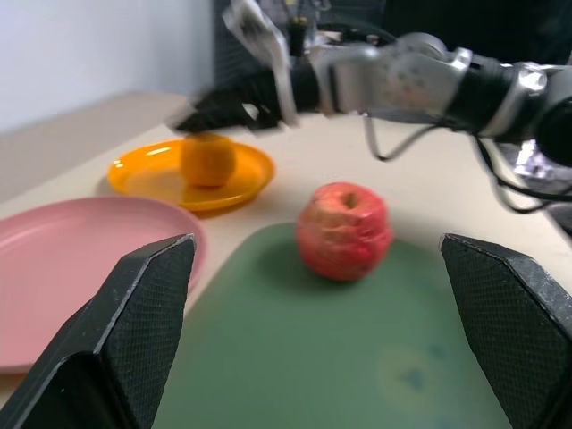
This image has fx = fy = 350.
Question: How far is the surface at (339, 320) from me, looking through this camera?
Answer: 0.250 meters or so.

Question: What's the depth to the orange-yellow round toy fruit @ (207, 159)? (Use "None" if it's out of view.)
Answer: 0.383 meters or so.

